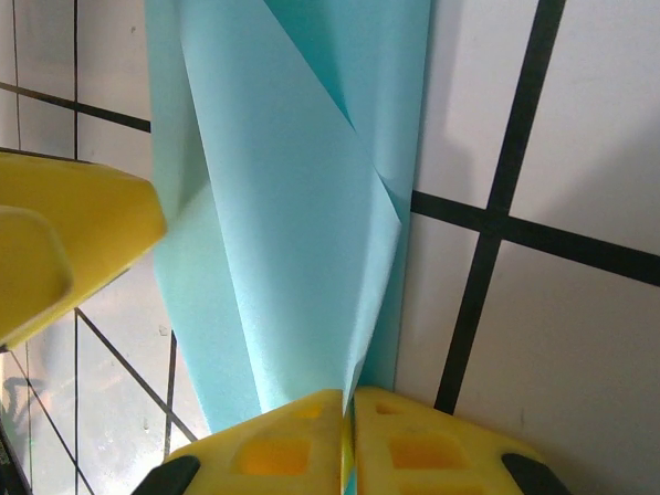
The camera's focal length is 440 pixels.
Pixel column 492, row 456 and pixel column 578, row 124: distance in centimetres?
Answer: ~5.0 centimeters.
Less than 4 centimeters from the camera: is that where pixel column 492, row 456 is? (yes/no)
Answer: No.
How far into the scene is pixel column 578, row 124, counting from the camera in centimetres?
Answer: ~6.2 centimeters.
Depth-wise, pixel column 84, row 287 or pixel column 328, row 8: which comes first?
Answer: Pixel column 328, row 8.
